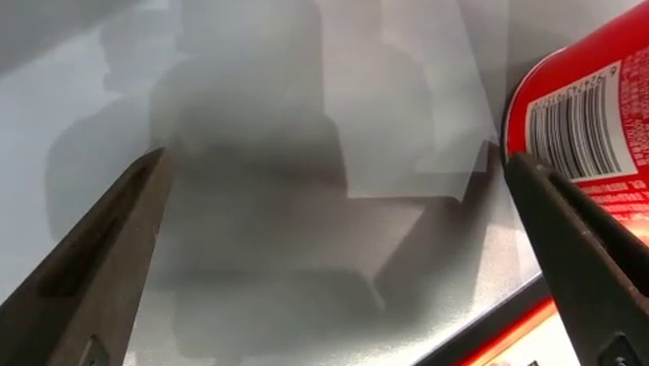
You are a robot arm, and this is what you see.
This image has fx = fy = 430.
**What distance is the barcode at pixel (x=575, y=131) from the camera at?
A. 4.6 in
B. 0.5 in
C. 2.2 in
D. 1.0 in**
A

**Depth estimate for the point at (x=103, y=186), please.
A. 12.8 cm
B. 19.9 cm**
A

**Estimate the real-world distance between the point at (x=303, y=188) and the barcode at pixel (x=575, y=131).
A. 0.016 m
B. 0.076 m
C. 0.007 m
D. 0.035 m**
B

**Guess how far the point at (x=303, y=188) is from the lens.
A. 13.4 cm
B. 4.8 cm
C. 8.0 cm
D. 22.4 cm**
A

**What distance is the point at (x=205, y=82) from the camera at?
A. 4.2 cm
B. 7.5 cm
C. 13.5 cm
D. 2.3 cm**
C

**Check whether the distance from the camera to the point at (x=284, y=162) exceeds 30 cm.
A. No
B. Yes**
A

